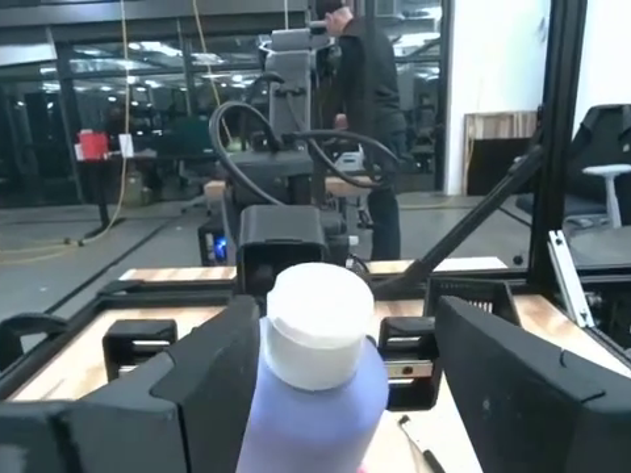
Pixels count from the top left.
How far into the scene is point <614, 231>, counting from the camera? Somewhere near 2.31 metres.
I wonder if point <506, 68> is further away from the camera than point <469, 409>. Answer yes or no. yes
I'd like to know the distance between point <485, 74> and point <191, 238>. 2.84 metres or so.
